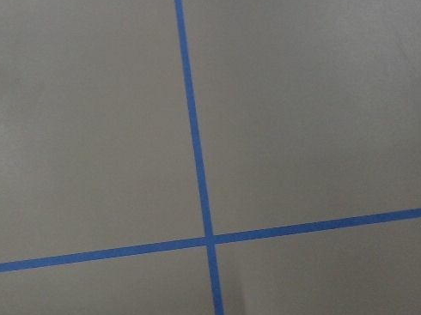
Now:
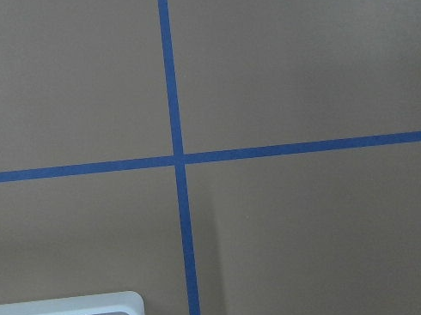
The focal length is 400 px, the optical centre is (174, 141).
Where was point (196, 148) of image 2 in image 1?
[224, 230]
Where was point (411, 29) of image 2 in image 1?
[403, 120]
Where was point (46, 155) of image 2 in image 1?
[97, 239]
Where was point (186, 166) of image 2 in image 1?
[216, 246]
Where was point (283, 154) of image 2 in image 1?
[299, 233]
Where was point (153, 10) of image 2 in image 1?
[182, 112]
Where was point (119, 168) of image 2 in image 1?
[159, 249]
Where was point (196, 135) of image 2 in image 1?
[223, 218]
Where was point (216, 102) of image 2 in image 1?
[240, 189]
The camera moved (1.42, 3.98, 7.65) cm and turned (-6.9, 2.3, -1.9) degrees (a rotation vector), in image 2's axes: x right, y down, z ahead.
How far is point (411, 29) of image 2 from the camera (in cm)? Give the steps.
Match in image 1: (403, 120)
Lens distortion: small
With the camera's turn undone = (403, 120) rotated by (6.9, -2.3, 1.9) degrees = (386, 79)
Disparity in y = 79 - 29 = 50 px
Pixels from centre = 79 - 141 = -62 px
Depth = (focal length × move down - pixels from centre × move ahead) / disparity = (400 × 3.98 - (-62) × 7.65) / 50 = (1592 - (-474.3)) / 50 = 2066.3 / 50 = 41.3 cm
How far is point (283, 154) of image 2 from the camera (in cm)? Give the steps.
Match in image 1: (299, 233)
Lens distortion: small
With the camera's turn undone = (299, 233) rotated by (6.9, -2.3, 1.9) degrees = (277, 186)
Disparity in y = 186 - 154 = 32 px
Pixels from centre = 186 - 141 = 45 px
Depth = (focal length × move down - pixels from centre × move ahead) / disparity = (400 × 3.98 - 45 × 7.65) / 32 = (1592 - 344.25) / 32 = 1247.75 / 32 = 39.0 cm
